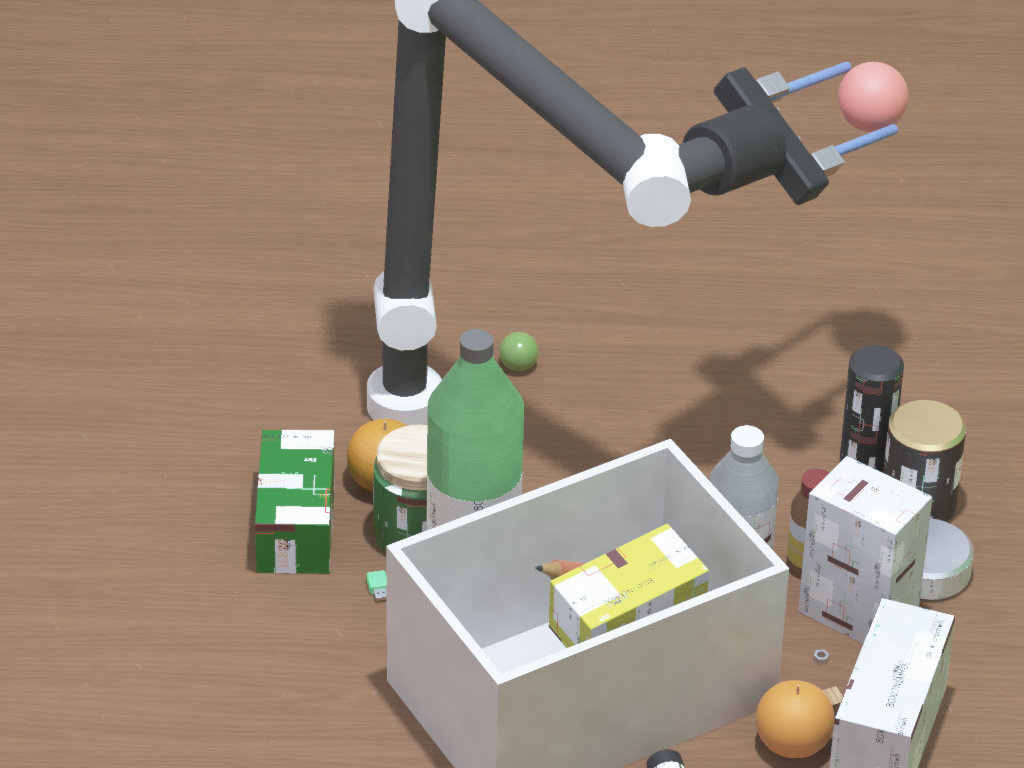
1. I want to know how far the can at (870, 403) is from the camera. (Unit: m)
3.69 meters
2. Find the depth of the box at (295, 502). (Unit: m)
3.62 meters
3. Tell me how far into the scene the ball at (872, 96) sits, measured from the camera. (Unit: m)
3.59 meters
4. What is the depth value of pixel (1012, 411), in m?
3.84 meters
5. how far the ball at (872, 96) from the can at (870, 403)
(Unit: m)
0.31 meters
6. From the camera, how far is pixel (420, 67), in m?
3.53 meters
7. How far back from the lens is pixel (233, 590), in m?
3.62 meters
